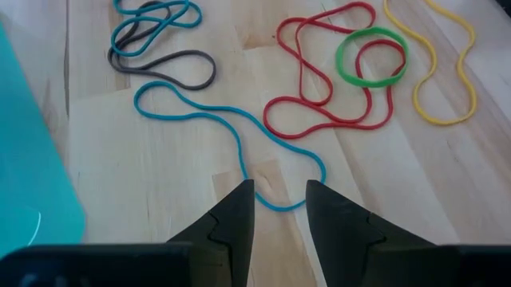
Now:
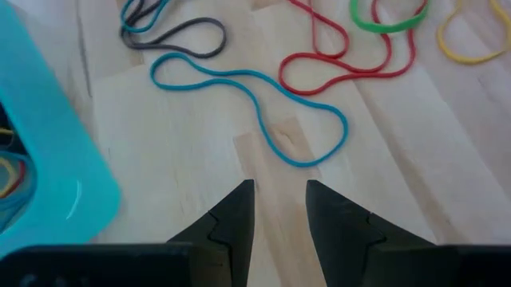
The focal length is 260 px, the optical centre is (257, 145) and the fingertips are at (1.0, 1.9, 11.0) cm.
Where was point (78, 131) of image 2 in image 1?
[47, 150]
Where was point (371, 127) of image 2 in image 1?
[348, 176]
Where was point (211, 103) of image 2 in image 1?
[193, 136]
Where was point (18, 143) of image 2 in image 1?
out of view
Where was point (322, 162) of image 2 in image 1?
[298, 207]
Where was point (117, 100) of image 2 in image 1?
[96, 122]
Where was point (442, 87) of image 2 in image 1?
[415, 144]
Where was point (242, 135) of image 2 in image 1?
[221, 173]
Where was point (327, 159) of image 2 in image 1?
[303, 205]
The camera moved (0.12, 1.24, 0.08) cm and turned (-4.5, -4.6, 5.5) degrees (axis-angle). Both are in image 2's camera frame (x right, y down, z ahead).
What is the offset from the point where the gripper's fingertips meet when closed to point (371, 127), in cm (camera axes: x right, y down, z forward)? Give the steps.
Same point in image 1: (348, 176)
Lens distortion: small
With the camera's turn undone = (348, 176) rotated by (4.5, 4.6, -5.5) degrees = (373, 146)
Disparity in y = 146 - 127 = 19 px
Pixels from centre = 146 - 145 = 1 px
Depth = (focal length * move down - pixels from centre * move ahead) / disparity = (260 * 1.24 - 1 * 0.08) / 19 = (322.4 - 0.08) / 19 = 322.32 / 19 = 17.0 cm
Right of the camera = (x - centre x) * depth / focal length = (371 - 257) * 17.0 / 260 = 7.5 cm
Down from the camera = (y - centre y) * depth / focal length = (127 - 145) * 17.0 / 260 = -1.2 cm
From the fingertips = (right, down, depth) - fingertips = (7.5, -1.2, 17.0) - (1.0, 1.9, 11.0) = (6.5, -3.1, 6.0) cm
Would the fingertips close on that exact spot? no
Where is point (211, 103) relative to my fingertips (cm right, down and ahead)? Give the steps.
Same point in image 1: (193, 136)
Lens distortion: small
With the camera's turn undone = (193, 136) rotated by (4.5, 4.6, -5.5) degrees = (213, 121)
Disparity in y = 121 - 103 = 18 px
Pixels from centre = 121 - 145 = -24 px
Depth = (focal length * move down - pixels from centre * move ahead) / disparity = (260 * 1.24 - (-24) * 0.08) / 18 = (322.4 - (-1.92)) / 18 = 324.32 / 18 = 18.0 cm
Right of the camera = (x - centre x) * depth / focal length = (211 - 257) * 18.0 / 260 = -3.2 cm
Down from the camera = (y - centre y) * depth / focal length = (103 - 145) * 18.0 / 260 = -2.9 cm
From the fingertips = (right, down, depth) - fingertips = (-3.2, -2.9, 18.0) - (1.0, 1.9, 11.0) = (-4.2, -4.8, 7.0) cm
Would the fingertips close on that exact spot? no
